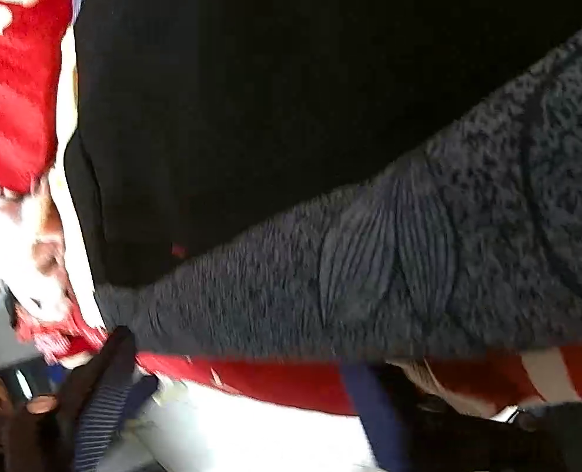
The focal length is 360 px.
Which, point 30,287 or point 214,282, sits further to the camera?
point 30,287

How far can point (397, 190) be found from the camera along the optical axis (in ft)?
0.249

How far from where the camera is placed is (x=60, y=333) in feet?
4.222

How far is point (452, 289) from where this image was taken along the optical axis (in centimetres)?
6.6

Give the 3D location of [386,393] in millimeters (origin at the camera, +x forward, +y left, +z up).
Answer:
(78, -23, -37)

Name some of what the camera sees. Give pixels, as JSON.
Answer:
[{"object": "pants", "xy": [363, 15]}]

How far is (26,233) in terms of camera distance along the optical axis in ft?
2.543

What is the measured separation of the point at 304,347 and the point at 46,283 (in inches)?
41.69

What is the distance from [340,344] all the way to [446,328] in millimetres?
33

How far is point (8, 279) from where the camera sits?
865 mm

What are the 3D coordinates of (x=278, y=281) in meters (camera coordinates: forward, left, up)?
(0.109, 0.004, -0.014)

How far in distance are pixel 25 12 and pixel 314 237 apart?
48.7 centimetres

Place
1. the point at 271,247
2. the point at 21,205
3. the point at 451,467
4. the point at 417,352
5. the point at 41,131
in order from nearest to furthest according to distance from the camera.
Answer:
the point at 451,467 < the point at 417,352 < the point at 271,247 < the point at 41,131 < the point at 21,205

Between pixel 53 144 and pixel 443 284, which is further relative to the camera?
pixel 53 144

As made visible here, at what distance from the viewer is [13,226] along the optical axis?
2.554ft

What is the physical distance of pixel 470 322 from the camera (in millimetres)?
65

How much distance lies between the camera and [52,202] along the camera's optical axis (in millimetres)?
741

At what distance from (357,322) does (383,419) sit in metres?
0.025
